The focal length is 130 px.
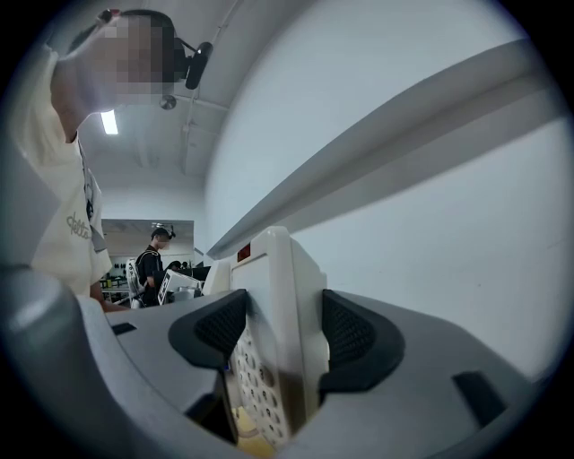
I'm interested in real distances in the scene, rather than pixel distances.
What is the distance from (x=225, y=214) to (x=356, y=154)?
3.625 ft

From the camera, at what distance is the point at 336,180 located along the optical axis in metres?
0.51

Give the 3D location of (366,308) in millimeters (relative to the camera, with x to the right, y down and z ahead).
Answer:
(42, 44, 59)

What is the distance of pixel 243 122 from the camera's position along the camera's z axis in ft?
3.06

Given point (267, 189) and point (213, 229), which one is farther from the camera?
point (213, 229)

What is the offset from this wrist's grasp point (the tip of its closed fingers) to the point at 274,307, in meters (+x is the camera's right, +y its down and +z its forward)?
(0.001, -0.007, -0.037)

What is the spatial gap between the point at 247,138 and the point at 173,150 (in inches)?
100.13

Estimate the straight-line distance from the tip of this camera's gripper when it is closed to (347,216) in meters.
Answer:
0.45

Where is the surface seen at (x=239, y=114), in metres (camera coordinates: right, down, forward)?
(-0.444, -1.071, 1.050)

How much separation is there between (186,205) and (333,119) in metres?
3.22

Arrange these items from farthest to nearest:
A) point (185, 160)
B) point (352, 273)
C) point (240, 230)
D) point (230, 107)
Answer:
point (185, 160), point (230, 107), point (240, 230), point (352, 273)

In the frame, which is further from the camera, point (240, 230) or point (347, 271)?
point (240, 230)

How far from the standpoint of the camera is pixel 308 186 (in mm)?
586

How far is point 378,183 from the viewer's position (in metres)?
0.39

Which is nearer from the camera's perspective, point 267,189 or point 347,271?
point 347,271

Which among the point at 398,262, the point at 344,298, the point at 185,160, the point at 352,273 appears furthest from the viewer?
the point at 185,160

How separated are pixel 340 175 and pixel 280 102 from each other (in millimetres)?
473

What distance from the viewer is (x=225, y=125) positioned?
5.044ft

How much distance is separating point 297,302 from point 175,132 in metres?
3.08

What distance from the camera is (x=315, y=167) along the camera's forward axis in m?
0.45

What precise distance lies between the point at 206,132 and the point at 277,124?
209.9cm

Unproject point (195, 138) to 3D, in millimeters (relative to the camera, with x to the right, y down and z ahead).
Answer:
(-1556, -1505, 1848)

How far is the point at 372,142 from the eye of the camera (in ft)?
1.15

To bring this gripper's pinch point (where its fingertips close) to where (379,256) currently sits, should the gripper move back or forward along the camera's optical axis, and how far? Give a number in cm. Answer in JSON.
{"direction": "forward", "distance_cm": 27.2}

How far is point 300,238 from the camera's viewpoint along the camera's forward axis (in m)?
0.67

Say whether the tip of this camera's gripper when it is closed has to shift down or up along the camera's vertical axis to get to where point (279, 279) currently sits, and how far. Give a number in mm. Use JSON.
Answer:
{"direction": "up", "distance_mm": 22}

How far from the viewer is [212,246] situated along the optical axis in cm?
179.4
